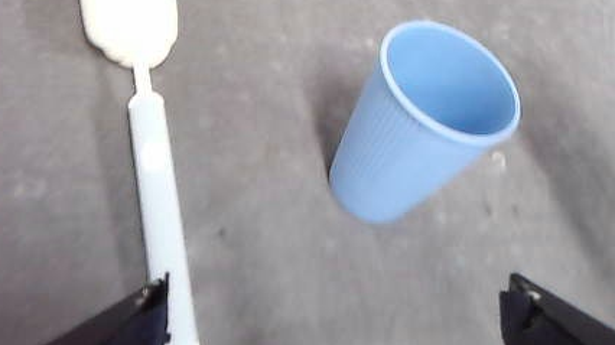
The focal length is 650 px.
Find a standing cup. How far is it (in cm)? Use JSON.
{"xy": [428, 123], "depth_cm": 31.6}
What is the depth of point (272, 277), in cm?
35.9
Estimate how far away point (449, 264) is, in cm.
41.2
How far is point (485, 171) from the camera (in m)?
0.477
